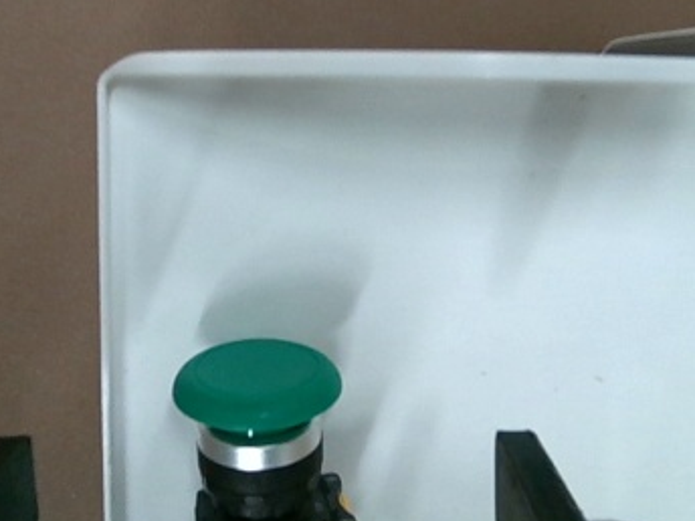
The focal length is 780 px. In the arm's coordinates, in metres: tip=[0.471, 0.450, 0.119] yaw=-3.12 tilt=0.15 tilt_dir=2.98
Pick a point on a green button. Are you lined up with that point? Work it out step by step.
Green button: pixel (259, 386)
Where the gripper would land: (262, 440)
Error right in the picture: about 0.000 m
Error up in the picture: about 0.008 m
Picture right, in the arm's axes = (cos(yaw), sin(yaw)) = (cos(-3.12), sin(-3.12)) = (-1.000, -0.022)
Picture up, in the arm's axes = (-sin(yaw), cos(yaw)) = (0.022, -1.000)
Move = error right * picture right + error up * picture up = 0.000 * (-1.000, -0.022) + 0.008 * (0.022, -1.000) = (0.000, -0.008) m
New position = tip + move = (0.471, 0.450) + (0.000, -0.008) = (0.471, 0.442) m
Distance to move = sqrt(0.000^2 + (-0.008)^2) = 0.008 m
Lined up (within 0.02 m)? 0.008 < 0.02, so yes
